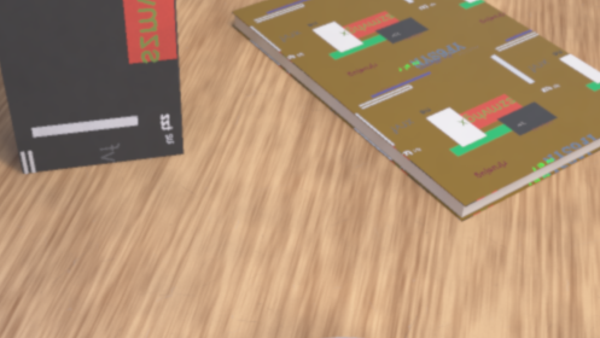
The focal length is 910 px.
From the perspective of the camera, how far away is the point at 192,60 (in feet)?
1.980

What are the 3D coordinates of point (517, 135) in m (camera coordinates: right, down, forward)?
(0.126, -0.019, 0.539)

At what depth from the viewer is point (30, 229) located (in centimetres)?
48.0

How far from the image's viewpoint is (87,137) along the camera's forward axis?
50.5 centimetres

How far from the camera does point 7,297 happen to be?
17.49 inches

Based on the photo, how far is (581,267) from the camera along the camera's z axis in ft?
1.570

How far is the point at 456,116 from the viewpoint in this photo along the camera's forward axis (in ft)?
1.805

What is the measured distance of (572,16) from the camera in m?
0.664

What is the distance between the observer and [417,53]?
0.599 metres

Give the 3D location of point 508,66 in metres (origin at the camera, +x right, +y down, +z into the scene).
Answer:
(0.133, -0.065, 0.592)

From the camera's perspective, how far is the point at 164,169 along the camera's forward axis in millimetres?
521
